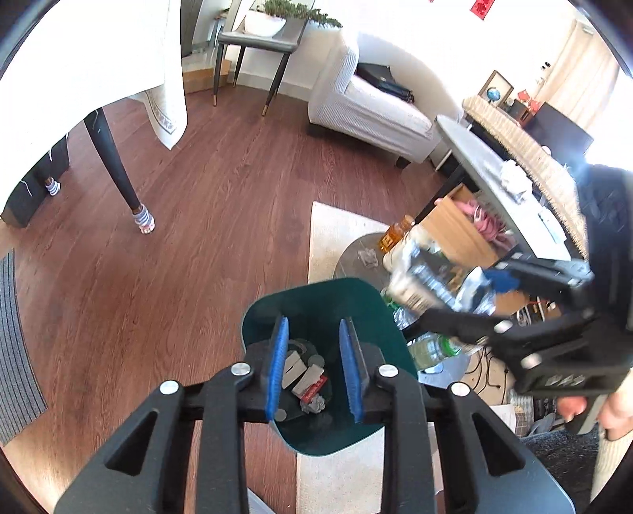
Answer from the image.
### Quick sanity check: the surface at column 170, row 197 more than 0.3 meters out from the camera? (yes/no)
Yes

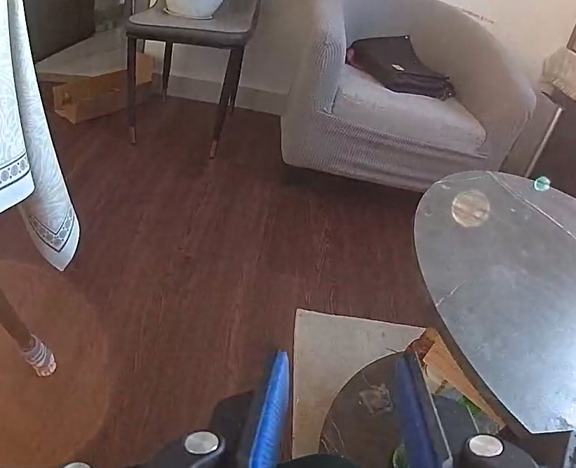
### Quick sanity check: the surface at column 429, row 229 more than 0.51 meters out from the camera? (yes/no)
No

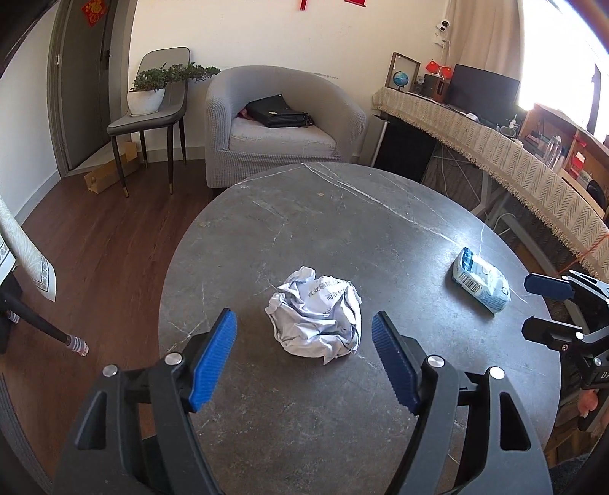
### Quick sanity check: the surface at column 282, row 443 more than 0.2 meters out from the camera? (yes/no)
No

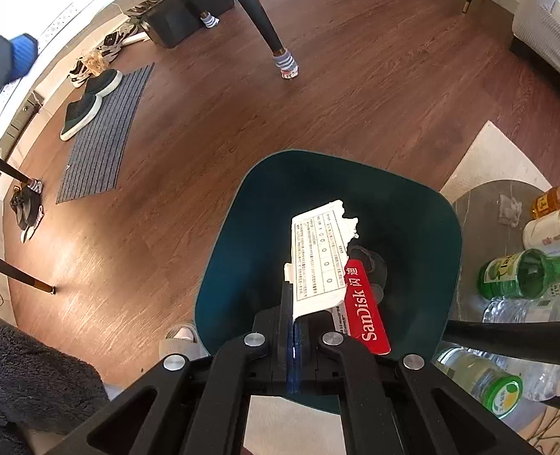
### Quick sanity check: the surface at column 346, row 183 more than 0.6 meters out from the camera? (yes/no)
No

